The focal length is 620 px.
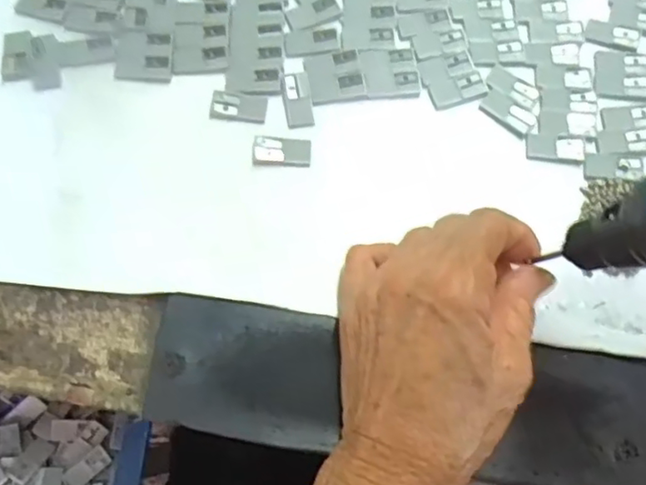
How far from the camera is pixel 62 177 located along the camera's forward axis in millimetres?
294

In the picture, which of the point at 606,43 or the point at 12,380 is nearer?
the point at 12,380

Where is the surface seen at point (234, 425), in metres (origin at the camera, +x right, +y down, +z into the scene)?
(-0.035, 0.073, 0.250)

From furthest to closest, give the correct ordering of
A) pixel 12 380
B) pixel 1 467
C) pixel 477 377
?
pixel 1 467 > pixel 12 380 > pixel 477 377

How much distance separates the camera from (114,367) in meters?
0.271

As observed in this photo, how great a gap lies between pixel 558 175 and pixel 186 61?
0.194 m

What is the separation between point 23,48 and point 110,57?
43 mm

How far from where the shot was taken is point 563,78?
32.0 centimetres

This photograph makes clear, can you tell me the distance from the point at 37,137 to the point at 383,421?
0.211m

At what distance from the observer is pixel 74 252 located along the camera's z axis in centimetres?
28.1

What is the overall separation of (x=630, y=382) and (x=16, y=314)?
26.9 cm

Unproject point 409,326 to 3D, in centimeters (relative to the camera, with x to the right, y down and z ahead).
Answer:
(3.0, 2.9, 21.7)

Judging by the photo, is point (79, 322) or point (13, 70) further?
point (13, 70)

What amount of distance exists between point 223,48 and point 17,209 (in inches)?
4.97

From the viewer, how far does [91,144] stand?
300 mm

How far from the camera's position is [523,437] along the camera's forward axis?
0.258 m

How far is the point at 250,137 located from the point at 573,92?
166 mm

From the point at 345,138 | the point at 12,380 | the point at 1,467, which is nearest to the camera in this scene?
the point at 12,380

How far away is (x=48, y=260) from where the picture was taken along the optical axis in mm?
279

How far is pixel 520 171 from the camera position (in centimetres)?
30.6

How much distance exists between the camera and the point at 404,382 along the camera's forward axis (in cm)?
21.3

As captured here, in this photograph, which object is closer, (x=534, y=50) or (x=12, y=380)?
(x=12, y=380)

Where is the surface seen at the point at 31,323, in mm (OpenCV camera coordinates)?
(-129, 36, 275)
